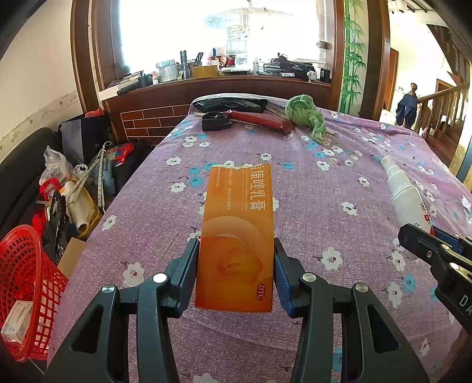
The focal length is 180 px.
1. How far into the scene is the green cloth, counting from the camera? No need to be exact.
approximately 36 cm
2. check: width of the orange medicine box < 9 cm? True or false?
true
3. Now determine: the black case or the purple flowered tablecloth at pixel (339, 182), which is farther from the camera?
the black case
4. The wooden ledge at pixel (224, 79) to the green cloth at pixel (307, 116), how far? No need to be exact.
approximately 44 cm
